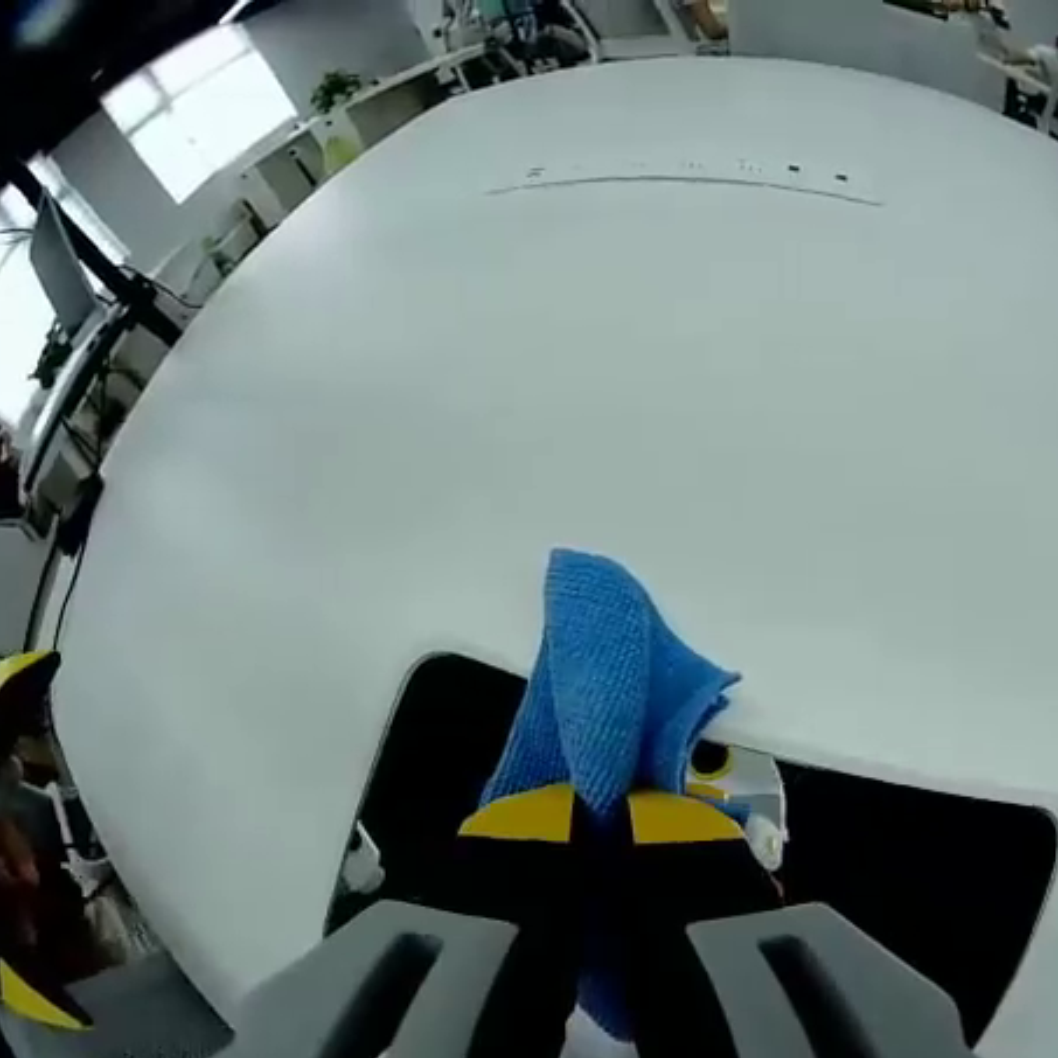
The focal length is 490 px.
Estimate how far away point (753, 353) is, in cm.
17.9
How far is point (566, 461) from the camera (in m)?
0.181
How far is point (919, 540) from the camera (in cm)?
13.5
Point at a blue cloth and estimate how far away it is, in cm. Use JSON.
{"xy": [622, 699], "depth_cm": 10.9}
